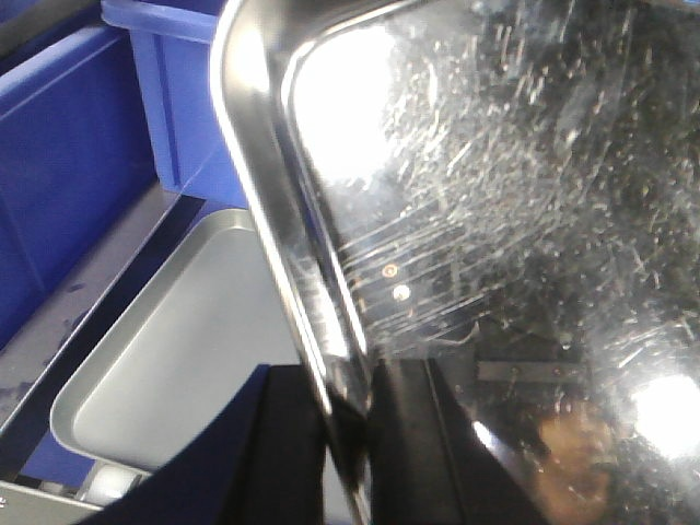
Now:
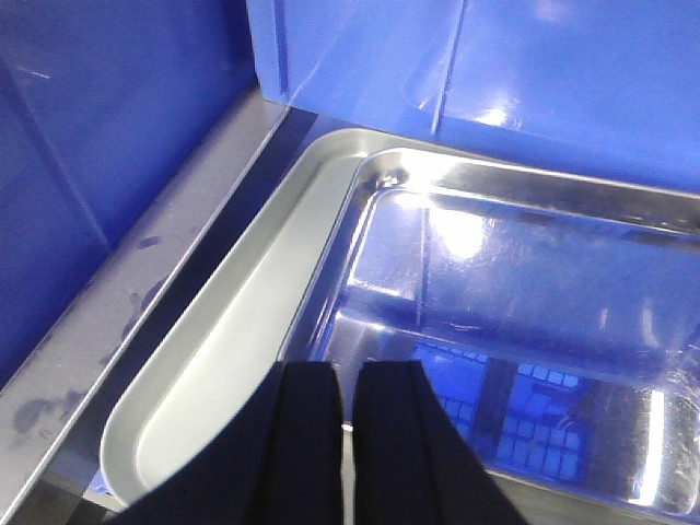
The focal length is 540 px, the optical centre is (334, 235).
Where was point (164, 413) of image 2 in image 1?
[95, 394]
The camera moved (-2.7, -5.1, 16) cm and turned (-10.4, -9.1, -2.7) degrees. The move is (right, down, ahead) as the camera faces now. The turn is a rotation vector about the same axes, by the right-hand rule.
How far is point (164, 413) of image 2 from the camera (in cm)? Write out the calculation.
Match in image 1: (95, 394)
Lens distortion: small
Without the rotation = (95, 394) rotated by (10.4, 9.1, 2.7) degrees = (193, 278)
Disparity in y = 278 - 413 = -135 px
Pixels from centre = 278 - 235 = 43 px
Depth = (focal length * move down - pixels from centre * move ahead) / disparity = (540 * (-5.1) - 43 * 16) / (-135) = (-2754 - 688) / (-135) = -3442 / (-135) = 25.5 cm
